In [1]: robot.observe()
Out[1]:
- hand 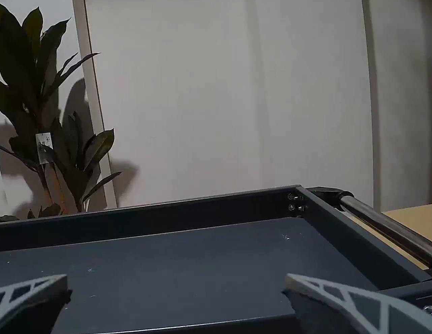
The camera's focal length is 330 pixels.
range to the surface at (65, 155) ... 137.2 cm.
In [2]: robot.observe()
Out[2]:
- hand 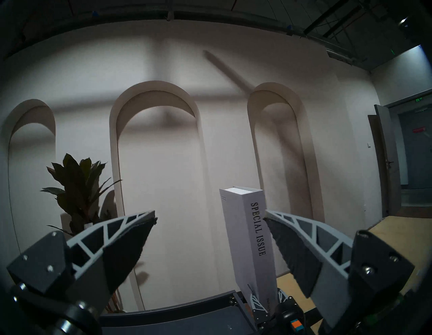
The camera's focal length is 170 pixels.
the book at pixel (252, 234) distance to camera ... 26.0 cm.
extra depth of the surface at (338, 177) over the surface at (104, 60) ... 53.8 cm.
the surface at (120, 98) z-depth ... 138.6 cm.
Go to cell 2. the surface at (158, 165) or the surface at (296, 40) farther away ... The surface at (296, 40).
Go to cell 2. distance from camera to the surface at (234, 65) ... 168.1 cm.
